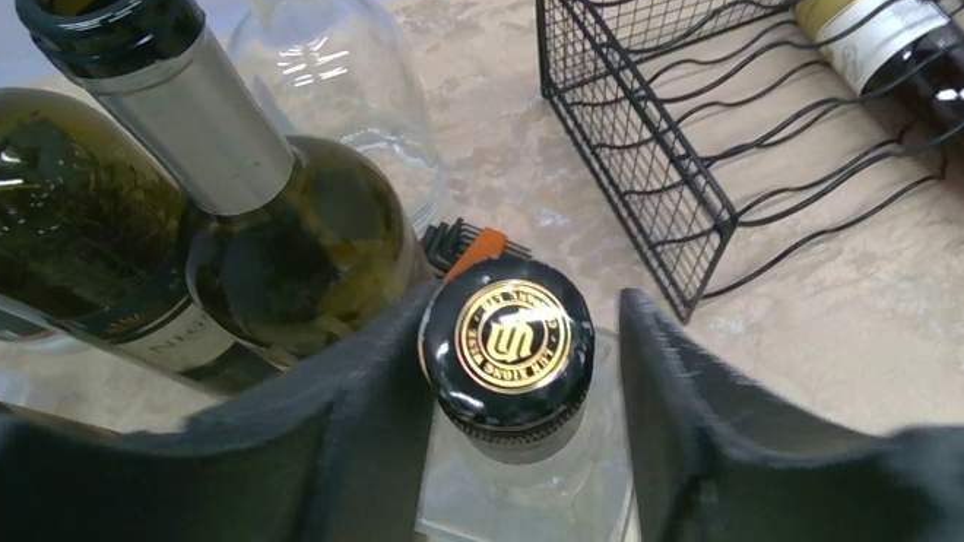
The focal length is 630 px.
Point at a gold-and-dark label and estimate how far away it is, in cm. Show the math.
Location: (514, 326)
Edge pixels: (456, 336), (571, 336)
Span in the image = 571 - 456 = 115 px
Real span ~ 1.8 cm
Distance from the camera = focal length * real span / span in the image = 630 * 1.8 / 115 = 9.9 cm
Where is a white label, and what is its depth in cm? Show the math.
Location: (909, 16)
Edge pixels: (856, 0), (897, 51)
Span in the image = sqrt((897 - 856)**2 + (51 - 0)**2) = 65 px
Real span ~ 4.5 cm
Distance from the camera = focal length * real span / span in the image = 630 * 4.5 / 65 = 43.6 cm
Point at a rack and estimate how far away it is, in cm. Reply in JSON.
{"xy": [742, 161], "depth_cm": 44.7}
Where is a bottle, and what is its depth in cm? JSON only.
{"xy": [904, 59], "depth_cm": 40.8}
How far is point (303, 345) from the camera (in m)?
0.216
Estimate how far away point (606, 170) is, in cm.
41.5
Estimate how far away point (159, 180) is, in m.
0.249
